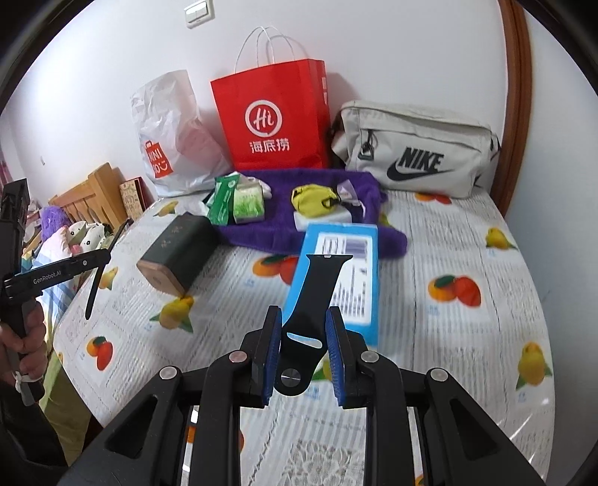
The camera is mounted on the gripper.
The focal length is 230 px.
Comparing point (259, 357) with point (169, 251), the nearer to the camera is point (259, 357).
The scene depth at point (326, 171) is 0.457 m.
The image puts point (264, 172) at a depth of 0.493 m.
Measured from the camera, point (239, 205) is 0.392 m away.
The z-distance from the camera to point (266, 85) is 0.366 m.
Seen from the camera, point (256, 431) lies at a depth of 0.172 m.
